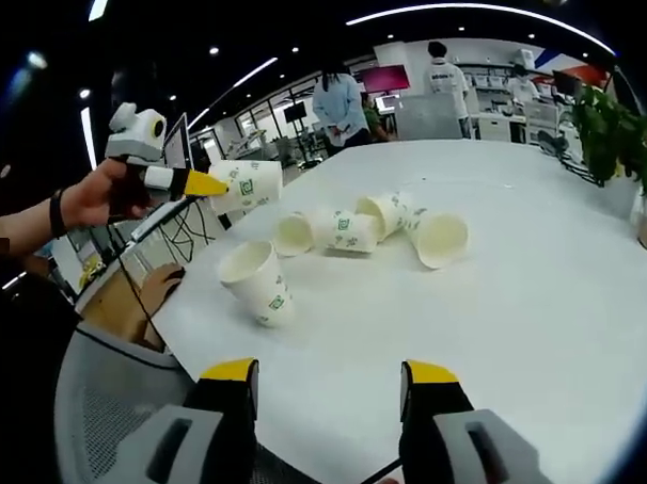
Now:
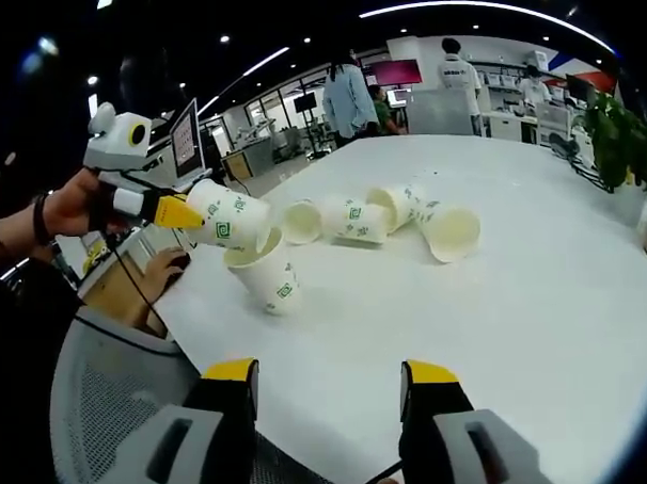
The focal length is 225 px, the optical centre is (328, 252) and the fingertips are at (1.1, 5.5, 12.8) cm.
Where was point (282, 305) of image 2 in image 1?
[275, 317]
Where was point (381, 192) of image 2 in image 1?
[368, 202]
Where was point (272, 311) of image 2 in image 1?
[266, 324]
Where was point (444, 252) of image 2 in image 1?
[433, 258]
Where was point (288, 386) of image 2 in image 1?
[287, 390]
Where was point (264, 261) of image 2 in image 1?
[256, 274]
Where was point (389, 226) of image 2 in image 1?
[378, 235]
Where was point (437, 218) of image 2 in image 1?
[424, 225]
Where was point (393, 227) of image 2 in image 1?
[382, 236]
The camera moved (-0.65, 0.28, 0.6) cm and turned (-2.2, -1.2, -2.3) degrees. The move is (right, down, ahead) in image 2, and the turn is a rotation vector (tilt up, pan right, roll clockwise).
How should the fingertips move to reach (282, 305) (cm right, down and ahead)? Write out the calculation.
Match in image 1: (275, 317)
Lens distortion: small
Corrected for the turn = (275, 317) rotated by (2.2, 1.2, 2.3) degrees = (278, 305)
Parallax in x = 278 - 282 = -4 px, too small to triangulate
Depth ≈ 25.3 cm
Right of the camera ≈ -5.4 cm
Down from the camera ≈ 6.2 cm
From the fingertips = (right, down, depth) - fingertips = (-5.4, 6.2, 25.3) - (1.1, 5.5, 12.8) = (-6.5, 0.7, 12.5) cm
Would closing now pinch that exact spot? no
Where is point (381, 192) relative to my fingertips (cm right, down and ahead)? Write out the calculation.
Match in image 1: (368, 202)
Lens distortion: small
Corrected for the turn = (368, 202) rotated by (2.2, 1.2, 2.3) degrees = (375, 194)
Parallax in x = 375 - 381 = -6 px, too small to triangulate
Depth ≈ 31.5 cm
Right of the camera ≈ 7.8 cm
Down from the camera ≈ -8.8 cm
From the fingertips = (right, down, depth) - fingertips = (7.8, -8.8, 31.5) - (1.1, 5.5, 12.8) = (6.7, -14.3, 18.7) cm
Would closing now pinch that exact spot? no
